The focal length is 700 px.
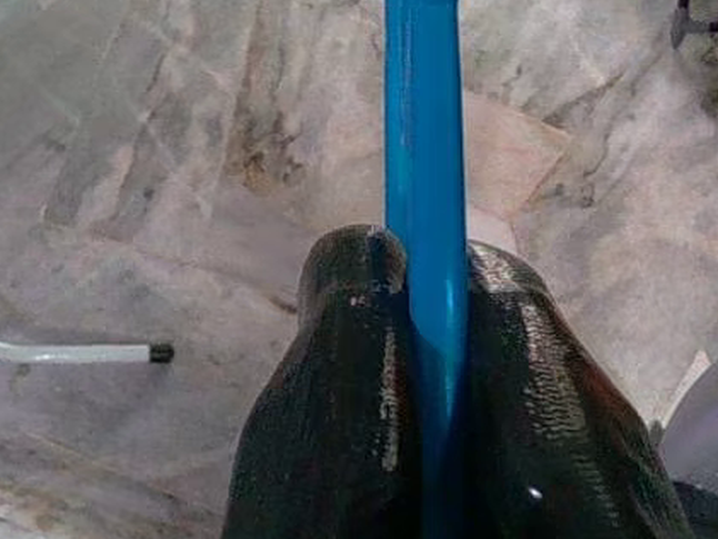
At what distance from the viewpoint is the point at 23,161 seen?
1.212 meters

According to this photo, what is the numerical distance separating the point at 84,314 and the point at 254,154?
14.20 inches

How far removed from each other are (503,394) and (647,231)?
97.0 cm

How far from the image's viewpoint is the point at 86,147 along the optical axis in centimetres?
120.7

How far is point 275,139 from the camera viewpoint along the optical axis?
3.775 ft

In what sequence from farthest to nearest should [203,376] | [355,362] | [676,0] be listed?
[676,0] > [203,376] > [355,362]

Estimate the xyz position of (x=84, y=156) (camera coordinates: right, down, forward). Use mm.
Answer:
(-472, -196, 1193)

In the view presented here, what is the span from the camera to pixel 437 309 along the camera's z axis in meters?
0.073

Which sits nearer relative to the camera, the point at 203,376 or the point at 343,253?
the point at 343,253

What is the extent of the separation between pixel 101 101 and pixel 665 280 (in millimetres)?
1002

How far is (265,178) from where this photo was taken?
3.629 ft

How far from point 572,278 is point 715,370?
55.7 centimetres

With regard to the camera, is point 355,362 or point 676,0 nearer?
point 355,362

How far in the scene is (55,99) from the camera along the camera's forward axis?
1.292 meters

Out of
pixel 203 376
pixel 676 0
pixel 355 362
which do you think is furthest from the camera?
pixel 676 0

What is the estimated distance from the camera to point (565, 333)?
7.3 centimetres

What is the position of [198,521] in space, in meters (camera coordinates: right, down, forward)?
(-0.189, 0.297, 0.847)

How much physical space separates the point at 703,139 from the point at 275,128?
2.212 feet

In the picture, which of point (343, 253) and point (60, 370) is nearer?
point (343, 253)

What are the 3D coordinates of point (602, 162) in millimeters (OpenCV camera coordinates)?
(366, -160, 1027)

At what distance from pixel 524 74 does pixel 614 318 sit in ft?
1.545

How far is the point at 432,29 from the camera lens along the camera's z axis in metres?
0.083

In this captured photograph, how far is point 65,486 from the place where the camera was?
2.923ft
